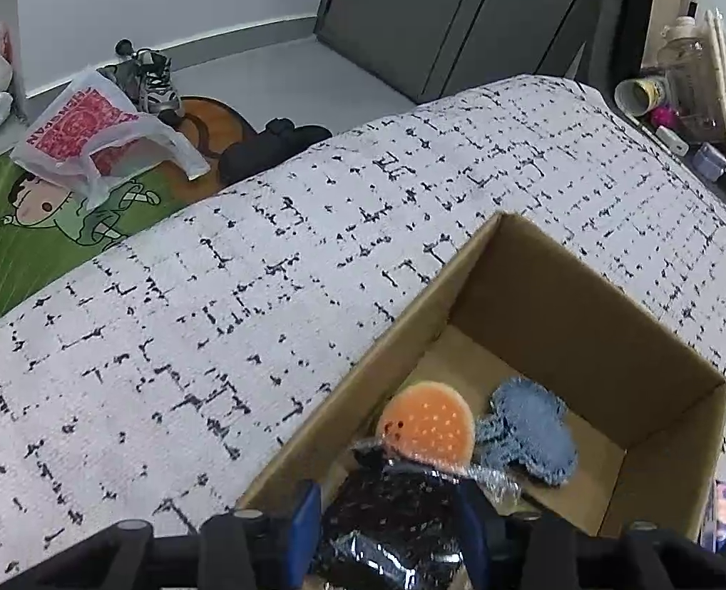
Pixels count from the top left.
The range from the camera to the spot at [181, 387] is 25.0 centimetres.
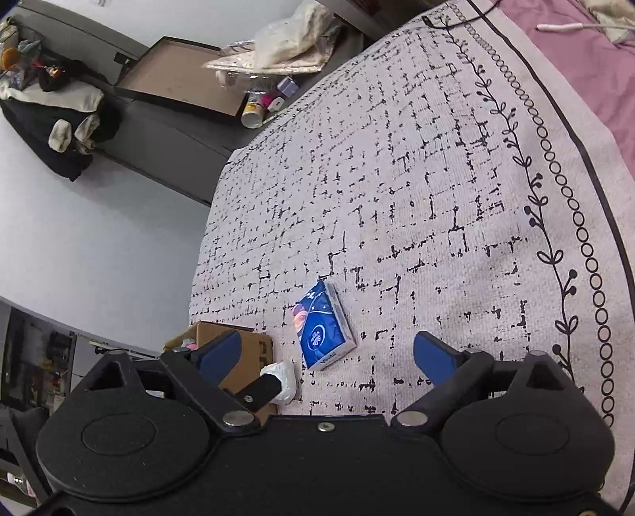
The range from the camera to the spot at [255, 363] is 29.4 centimetres.
